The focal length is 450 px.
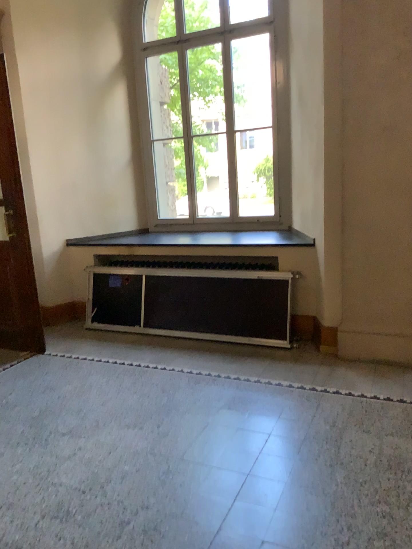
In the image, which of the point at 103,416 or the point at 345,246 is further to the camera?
the point at 345,246

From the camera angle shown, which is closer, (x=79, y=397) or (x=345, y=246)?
(x=79, y=397)

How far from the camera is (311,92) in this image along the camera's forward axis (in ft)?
12.1

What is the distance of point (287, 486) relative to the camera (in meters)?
2.22

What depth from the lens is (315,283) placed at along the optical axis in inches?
160

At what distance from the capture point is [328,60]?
3.34 meters

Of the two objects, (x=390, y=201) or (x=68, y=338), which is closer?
(x=390, y=201)

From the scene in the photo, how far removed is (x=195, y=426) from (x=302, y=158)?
8.03 feet

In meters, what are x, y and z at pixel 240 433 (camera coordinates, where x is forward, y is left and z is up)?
(2.72, -0.21, -0.99)

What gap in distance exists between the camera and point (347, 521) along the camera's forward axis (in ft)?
6.51

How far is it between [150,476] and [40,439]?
0.83m

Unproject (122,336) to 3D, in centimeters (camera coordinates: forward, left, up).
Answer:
(464, 85, -70)

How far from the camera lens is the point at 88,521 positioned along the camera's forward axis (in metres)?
2.08

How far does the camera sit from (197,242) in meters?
4.61

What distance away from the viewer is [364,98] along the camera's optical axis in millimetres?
3266

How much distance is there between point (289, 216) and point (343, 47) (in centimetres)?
157

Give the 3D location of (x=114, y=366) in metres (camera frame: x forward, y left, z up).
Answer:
(3.88, 0.78, -0.84)

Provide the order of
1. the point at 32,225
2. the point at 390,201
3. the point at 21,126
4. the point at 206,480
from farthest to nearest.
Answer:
the point at 32,225 → the point at 21,126 → the point at 390,201 → the point at 206,480

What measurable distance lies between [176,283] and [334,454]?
2.45 metres

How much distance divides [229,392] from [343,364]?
0.99 m

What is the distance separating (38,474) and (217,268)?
2.59m

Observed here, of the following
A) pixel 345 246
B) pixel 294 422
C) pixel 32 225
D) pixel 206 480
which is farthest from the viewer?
pixel 32 225

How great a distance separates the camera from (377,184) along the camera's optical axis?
334cm
